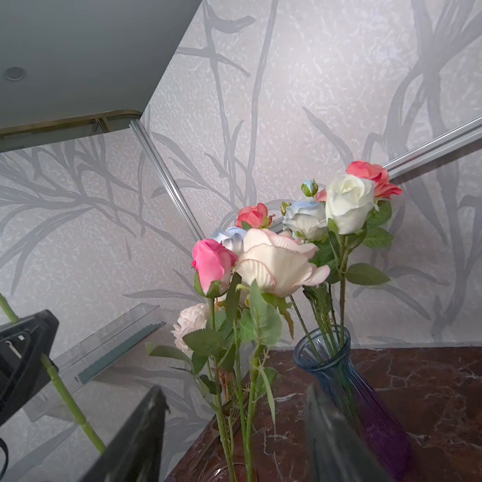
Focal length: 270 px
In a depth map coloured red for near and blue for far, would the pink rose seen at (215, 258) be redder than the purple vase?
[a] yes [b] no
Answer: a
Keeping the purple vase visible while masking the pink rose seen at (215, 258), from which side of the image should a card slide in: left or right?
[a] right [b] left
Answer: b
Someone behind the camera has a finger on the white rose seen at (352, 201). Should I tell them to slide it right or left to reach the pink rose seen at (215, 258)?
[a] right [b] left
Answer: b
